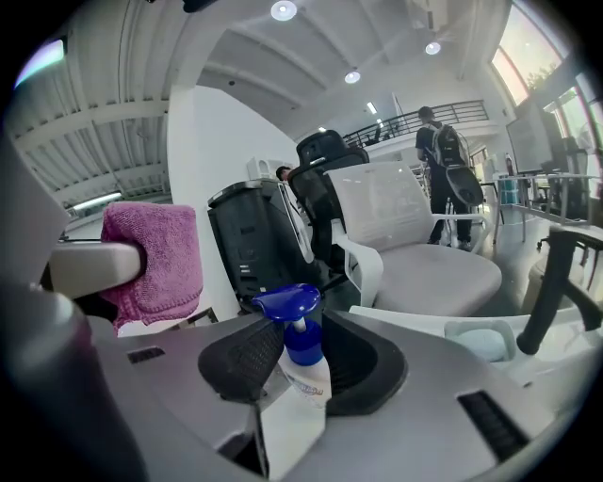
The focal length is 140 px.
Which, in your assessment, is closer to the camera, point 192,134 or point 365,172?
point 365,172

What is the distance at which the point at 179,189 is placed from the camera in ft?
2.982

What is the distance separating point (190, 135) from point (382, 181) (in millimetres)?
1663

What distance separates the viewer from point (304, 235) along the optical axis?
4.292 feet

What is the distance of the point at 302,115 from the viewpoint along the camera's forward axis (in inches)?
194.26

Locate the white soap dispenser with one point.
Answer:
[304,362]

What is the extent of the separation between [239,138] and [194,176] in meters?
1.653

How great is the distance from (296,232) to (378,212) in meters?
0.725

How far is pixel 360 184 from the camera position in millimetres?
614

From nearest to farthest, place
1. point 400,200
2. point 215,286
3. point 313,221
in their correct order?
point 400,200, point 313,221, point 215,286

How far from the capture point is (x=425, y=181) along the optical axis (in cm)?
375.0

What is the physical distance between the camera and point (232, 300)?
3.804 ft

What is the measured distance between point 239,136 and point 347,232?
8.791 feet

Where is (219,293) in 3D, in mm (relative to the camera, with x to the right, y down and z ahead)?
(-720, 465, 1093)

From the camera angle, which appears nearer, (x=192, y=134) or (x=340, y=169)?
(x=340, y=169)

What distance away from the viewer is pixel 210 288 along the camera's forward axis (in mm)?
1048

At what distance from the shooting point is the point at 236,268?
108.4cm

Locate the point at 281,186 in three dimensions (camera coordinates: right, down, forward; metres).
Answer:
(-0.172, -0.436, 1.125)
